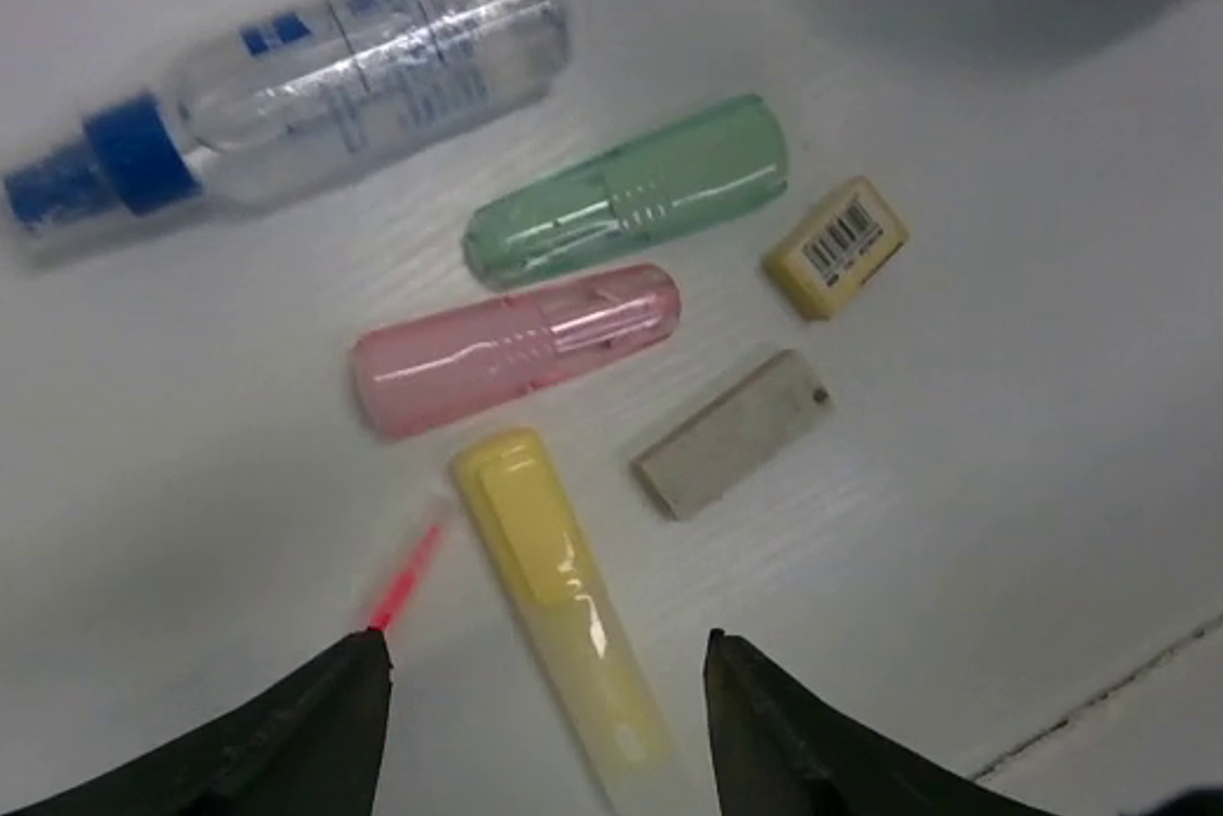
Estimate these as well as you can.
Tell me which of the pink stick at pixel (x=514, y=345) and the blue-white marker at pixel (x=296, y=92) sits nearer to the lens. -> The blue-white marker.
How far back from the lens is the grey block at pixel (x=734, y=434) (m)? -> About 0.246 m.
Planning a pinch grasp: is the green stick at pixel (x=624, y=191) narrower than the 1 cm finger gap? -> No.
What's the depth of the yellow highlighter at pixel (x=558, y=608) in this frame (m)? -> About 0.246 m.
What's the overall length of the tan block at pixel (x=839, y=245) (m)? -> About 0.035 m.
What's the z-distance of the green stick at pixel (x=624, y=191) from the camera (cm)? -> About 23.2 cm.
